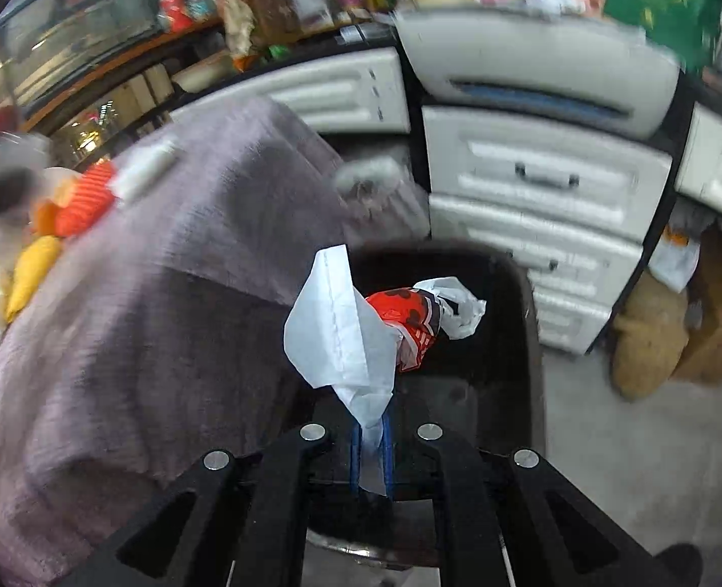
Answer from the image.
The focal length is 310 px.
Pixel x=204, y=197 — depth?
0.146 m
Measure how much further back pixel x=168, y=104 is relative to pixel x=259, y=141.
0.947 m
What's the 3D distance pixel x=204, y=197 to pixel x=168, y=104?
1.623 m
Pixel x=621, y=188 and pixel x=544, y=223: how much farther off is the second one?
0.130 m
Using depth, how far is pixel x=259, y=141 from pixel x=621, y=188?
0.515 m
